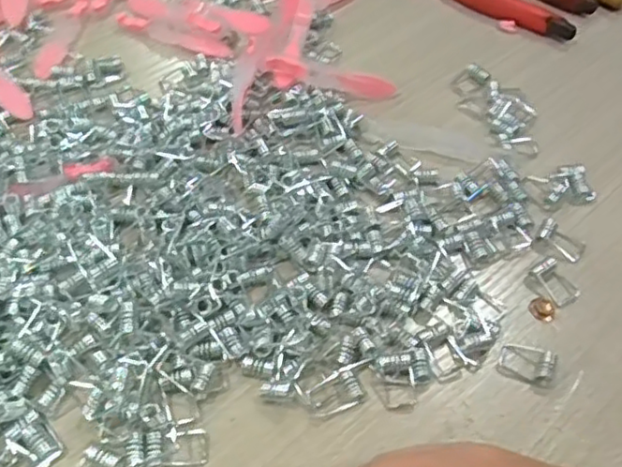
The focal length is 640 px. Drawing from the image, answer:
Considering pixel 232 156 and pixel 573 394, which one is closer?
pixel 573 394

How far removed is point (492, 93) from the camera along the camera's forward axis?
371mm

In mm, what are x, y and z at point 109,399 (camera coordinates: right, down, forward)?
(-79, 65, 252)

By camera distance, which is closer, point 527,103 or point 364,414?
point 364,414

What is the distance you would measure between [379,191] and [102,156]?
0.472ft

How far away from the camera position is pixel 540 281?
0.29 metres

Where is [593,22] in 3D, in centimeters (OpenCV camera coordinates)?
(18.0, -13.4, 41.1)

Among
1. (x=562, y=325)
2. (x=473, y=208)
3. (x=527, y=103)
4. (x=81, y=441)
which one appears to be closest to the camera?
(x=81, y=441)

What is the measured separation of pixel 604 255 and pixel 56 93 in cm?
30.1

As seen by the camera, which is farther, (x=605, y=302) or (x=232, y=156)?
(x=232, y=156)

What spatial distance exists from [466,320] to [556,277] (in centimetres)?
5.2

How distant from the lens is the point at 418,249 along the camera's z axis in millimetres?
300

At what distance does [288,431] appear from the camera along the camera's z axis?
0.26 metres

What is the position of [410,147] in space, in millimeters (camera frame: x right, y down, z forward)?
(53, -46, 345)

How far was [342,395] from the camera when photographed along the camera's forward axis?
0.26 meters

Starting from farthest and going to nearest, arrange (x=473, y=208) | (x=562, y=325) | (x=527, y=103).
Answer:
(x=527, y=103) > (x=473, y=208) > (x=562, y=325)

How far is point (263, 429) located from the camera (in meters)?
0.26

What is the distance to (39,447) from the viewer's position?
0.24 meters

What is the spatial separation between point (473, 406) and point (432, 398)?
17mm

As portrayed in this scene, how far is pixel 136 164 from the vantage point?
1.081 feet

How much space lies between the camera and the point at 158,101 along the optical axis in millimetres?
361

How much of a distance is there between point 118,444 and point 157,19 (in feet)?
0.86

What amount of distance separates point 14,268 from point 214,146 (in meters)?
0.11
